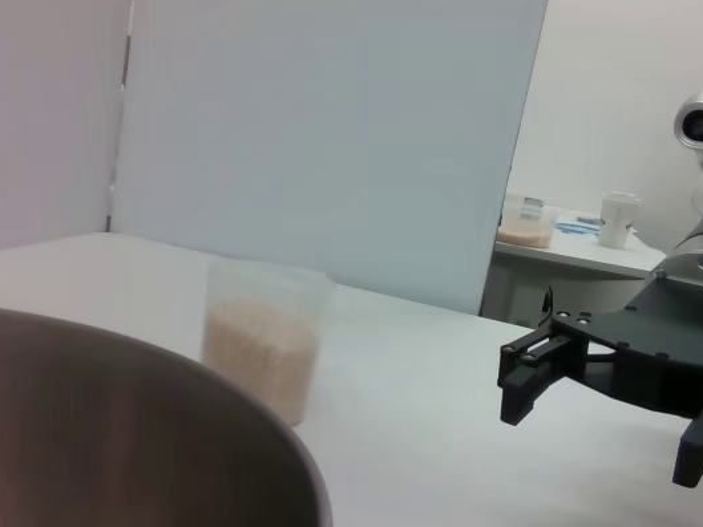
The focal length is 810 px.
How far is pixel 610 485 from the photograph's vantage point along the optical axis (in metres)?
0.431

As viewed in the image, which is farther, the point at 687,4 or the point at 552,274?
the point at 687,4

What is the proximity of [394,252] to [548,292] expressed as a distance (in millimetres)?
929

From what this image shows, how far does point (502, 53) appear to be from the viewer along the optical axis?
734 mm

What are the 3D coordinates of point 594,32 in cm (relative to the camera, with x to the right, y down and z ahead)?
(62.0, -59.0, 208.4)

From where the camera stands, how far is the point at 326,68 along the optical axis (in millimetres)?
775

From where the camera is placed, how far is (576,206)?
7.115 ft

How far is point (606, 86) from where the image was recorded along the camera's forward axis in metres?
2.101

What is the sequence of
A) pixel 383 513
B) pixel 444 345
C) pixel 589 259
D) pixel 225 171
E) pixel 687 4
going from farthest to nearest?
pixel 687 4
pixel 589 259
pixel 225 171
pixel 444 345
pixel 383 513

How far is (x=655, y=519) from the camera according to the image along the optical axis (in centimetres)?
40.0

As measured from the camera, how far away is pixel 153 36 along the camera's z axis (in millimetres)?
813

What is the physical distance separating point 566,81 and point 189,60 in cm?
152.1

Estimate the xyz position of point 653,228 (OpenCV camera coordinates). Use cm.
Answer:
(79.2, -9.1, 213.5)

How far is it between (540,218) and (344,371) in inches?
45.72

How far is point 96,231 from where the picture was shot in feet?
2.753

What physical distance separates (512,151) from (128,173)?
39.0 centimetres

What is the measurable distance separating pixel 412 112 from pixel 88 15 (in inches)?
12.07

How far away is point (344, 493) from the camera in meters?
0.372

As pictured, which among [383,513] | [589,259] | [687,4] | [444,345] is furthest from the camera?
[687,4]

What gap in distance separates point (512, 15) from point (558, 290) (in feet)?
3.301

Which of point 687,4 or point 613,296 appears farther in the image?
point 687,4

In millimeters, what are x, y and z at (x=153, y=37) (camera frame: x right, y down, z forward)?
(-196, -224, 813)

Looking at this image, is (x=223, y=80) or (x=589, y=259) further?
(x=589, y=259)
